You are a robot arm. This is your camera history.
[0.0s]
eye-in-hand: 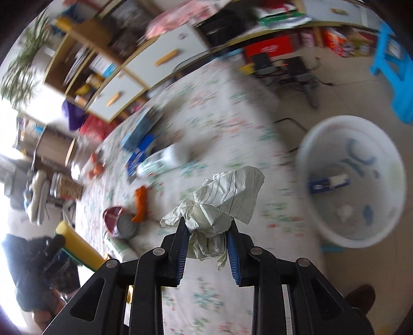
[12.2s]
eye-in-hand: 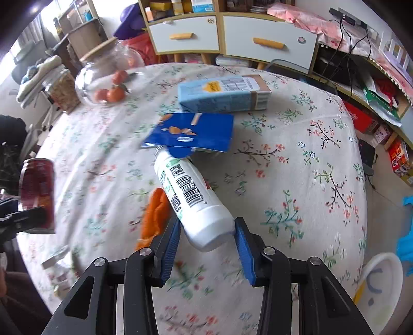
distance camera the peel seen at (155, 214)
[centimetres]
about 13.9cm
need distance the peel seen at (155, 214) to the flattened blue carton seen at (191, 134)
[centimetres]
about 8.5cm
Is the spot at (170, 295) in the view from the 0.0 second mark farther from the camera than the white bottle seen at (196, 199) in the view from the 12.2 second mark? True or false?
true
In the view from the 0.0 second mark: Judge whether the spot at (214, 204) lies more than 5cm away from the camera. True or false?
true
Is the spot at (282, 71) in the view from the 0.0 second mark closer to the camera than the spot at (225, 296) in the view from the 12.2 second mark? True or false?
false
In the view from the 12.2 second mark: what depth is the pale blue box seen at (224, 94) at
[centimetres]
about 17.0cm
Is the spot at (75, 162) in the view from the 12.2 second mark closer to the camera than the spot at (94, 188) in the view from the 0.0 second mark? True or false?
true
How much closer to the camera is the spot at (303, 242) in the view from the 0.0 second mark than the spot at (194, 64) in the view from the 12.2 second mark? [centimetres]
12.6cm
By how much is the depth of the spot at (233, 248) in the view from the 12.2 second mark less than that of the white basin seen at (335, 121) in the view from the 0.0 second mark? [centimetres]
3.3cm
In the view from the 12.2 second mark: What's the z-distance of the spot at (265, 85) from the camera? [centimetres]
about 17.2cm
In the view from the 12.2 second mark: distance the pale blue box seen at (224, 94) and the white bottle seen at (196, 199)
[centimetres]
about 13.4cm
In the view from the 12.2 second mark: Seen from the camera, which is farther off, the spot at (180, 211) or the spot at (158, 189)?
the spot at (158, 189)
